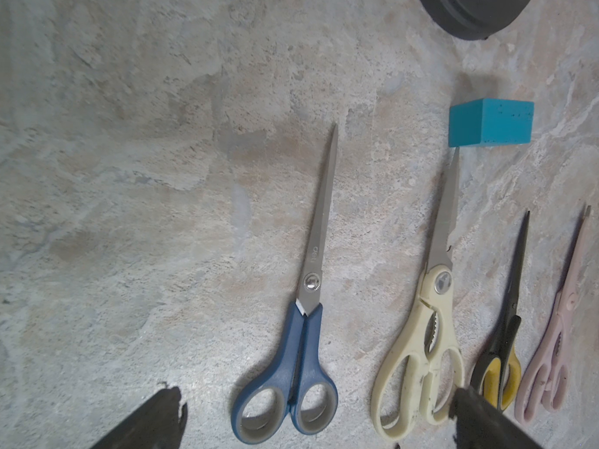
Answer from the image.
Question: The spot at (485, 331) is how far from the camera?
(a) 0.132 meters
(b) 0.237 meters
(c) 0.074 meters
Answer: b

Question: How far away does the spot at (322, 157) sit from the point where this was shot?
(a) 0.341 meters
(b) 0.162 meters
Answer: b

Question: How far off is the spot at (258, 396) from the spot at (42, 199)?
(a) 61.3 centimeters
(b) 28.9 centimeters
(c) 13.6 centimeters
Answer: c

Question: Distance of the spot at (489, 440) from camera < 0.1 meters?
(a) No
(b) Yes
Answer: b

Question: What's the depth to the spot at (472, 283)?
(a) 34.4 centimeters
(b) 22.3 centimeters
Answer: b

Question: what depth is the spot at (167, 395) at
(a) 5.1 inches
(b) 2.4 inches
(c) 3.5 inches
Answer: c

